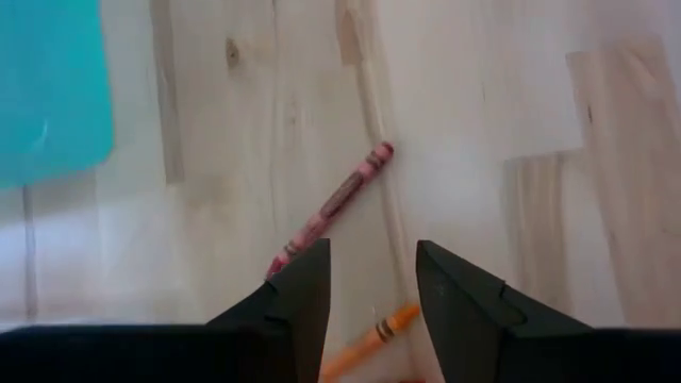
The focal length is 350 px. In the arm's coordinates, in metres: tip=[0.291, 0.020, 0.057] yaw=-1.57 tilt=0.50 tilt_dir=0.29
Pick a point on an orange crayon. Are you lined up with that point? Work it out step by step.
Orange crayon: pixel (370, 340)
Going straight down, the gripper lands at: (384, 249)
Offset right in the image ≈ -0.007 m
Offset up in the image ≈ -0.044 m
Image right, in the arm's axes = (cos(yaw), sin(yaw)) = (cos(-1.57), sin(-1.57)) = (0.001, -1.000)
Image up, in the arm's axes = (-sin(yaw), cos(yaw)) = (1.000, 0.001)
Move = offset right × image right + offset up × image up = -0.007 × (0.001, -1.000) + (-0.044) × (1.000, 0.001) = (-0.044, 0.007) m
Target = tip + move = (0.291, 0.020) + (-0.044, 0.007) = (0.247, 0.027) m
Distance to move = √((-0.044)² + 0.007²) = 0.045 m
Lined up (within 0.02 m)? 0.045 ≥ 0.02, so no
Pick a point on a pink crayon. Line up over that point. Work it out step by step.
Pink crayon: pixel (331, 209)
Going straight down, the gripper lands at: (384, 249)
Offset right in the image ≈ -0.026 m
Offset up in the image ≈ 0.021 m
Image right, in the arm's axes = (cos(yaw), sin(yaw)) = (cos(-1.57), sin(-1.57)) = (0.001, -1.000)
Image up, in the arm's axes = (-sin(yaw), cos(yaw)) = (1.000, 0.001)
Move = offset right × image right + offset up × image up = -0.026 × (0.001, -1.000) + 0.021 × (1.000, 0.001) = (0.021, 0.026) m
Target = tip + move = (0.291, 0.020) + (0.021, 0.026) = (0.312, 0.046) m
Distance to move = √(0.021² + 0.026²) = 0.033 m
Lined up already (within 0.02 m)? 0.033 ≥ 0.02, so no
